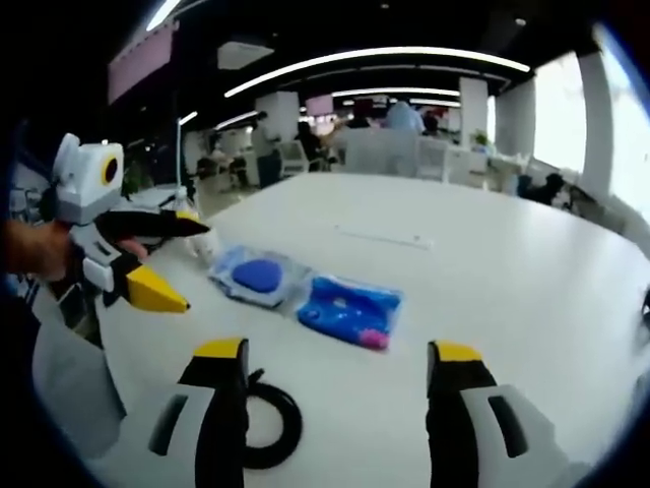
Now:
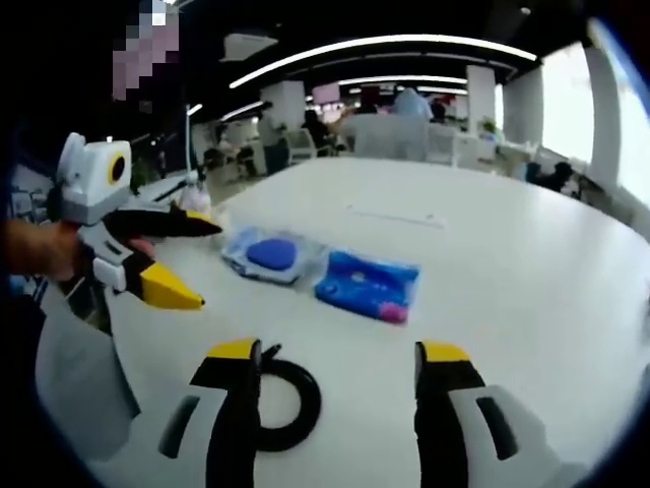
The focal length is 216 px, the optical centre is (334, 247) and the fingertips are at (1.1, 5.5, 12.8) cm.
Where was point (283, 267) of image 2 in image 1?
[268, 290]
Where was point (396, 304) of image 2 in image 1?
[377, 331]
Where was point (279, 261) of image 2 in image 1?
[264, 284]
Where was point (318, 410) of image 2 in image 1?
[299, 432]
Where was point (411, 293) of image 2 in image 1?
[393, 320]
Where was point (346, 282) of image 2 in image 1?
[329, 307]
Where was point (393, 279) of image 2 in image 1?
[375, 305]
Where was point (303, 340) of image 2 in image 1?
[286, 364]
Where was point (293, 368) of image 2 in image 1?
[275, 392]
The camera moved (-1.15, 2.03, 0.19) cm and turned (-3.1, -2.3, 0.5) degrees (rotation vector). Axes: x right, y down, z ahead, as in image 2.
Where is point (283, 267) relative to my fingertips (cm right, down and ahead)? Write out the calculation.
In image 1: (268, 290)
Lens distortion: too large to triangulate
Depth: about 34.7 cm
Right of the camera = (x - centre x) * depth / focal length = (283 - 334) * 34.7 / 216 = -8.2 cm
Down from the camera = (y - centre y) * depth / focal length = (267 - 247) * 34.7 / 216 = 3.2 cm
From the fingertips = (right, down, depth) - fingertips = (-8.2, 3.2, 34.7) - (1.1, 5.5, 12.8) = (-9.3, -2.3, 21.9) cm
Between the fingers? no
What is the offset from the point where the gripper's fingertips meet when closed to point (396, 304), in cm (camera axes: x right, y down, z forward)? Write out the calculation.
In image 1: (377, 331)
Lens distortion: too large to triangulate
Depth: about 24.7 cm
Right of the camera: about 7.5 cm
Down from the camera: about 6.9 cm
From the fingertips = (right, down, depth) - fingertips = (7.5, 6.9, 24.7) - (1.1, 5.5, 12.8) = (6.4, 1.4, 11.9) cm
Between the fingers? no
